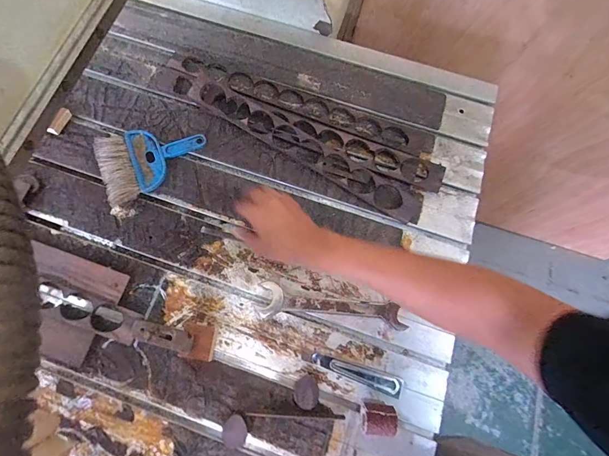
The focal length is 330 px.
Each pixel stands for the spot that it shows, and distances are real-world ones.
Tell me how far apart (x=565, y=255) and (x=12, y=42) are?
5.590 ft

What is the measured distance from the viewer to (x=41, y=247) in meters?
0.51

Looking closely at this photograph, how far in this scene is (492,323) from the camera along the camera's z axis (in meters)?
0.36

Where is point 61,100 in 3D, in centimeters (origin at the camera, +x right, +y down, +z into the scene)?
(-20.7, -10.9, 25.7)

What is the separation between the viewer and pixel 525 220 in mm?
1368

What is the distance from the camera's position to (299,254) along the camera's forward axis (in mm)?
437

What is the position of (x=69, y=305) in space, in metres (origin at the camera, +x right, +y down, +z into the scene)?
(-0.382, 0.124, 0.510)

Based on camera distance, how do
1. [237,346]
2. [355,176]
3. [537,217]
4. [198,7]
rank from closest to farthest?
[237,346], [355,176], [198,7], [537,217]

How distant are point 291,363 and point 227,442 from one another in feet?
0.46

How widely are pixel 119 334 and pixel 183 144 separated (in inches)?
13.29

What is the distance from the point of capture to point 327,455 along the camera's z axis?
0.51m

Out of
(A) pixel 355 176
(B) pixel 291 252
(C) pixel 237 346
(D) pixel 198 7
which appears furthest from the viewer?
(D) pixel 198 7

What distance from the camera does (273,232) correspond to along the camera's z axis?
17.35 inches

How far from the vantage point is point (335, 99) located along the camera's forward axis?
2.131 ft

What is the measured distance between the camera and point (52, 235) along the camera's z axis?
20.70 inches

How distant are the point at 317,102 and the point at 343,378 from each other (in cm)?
48.5

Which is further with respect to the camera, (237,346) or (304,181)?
(304,181)

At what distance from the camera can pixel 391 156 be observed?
2.040 feet

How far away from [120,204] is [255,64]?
0.37m

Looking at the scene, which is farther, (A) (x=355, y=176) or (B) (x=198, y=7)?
(B) (x=198, y=7)

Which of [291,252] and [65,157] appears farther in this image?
[65,157]

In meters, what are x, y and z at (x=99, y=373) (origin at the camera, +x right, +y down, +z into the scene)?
(-0.315, 0.221, 0.492)

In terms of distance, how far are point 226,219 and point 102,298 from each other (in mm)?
235
